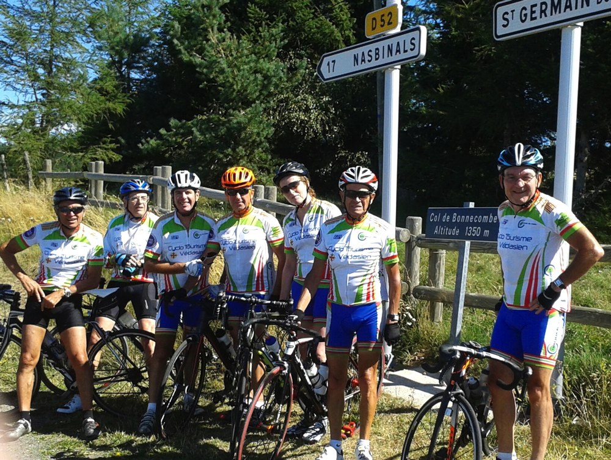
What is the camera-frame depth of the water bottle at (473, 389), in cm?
371.9
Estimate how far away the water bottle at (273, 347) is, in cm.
457.0
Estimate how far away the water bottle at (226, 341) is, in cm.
497.7
